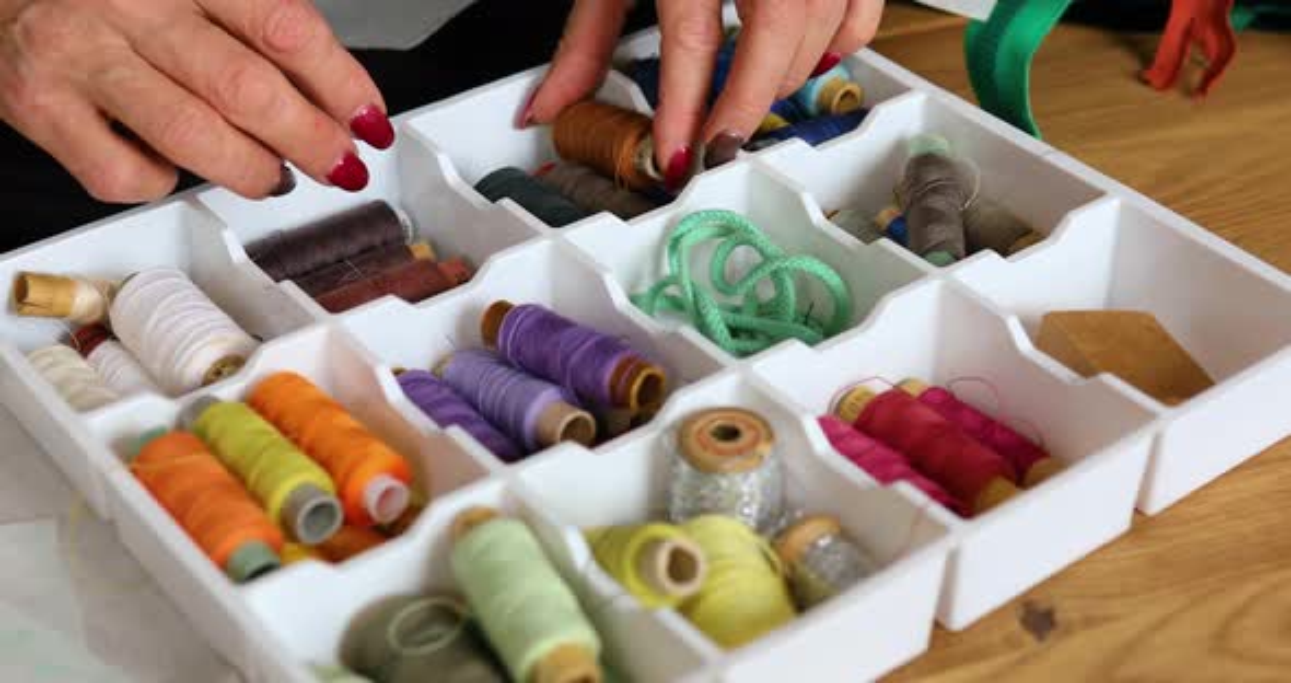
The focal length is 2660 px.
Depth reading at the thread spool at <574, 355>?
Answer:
72 cm
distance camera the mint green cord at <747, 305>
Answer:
77 cm
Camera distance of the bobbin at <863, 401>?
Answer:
72 cm
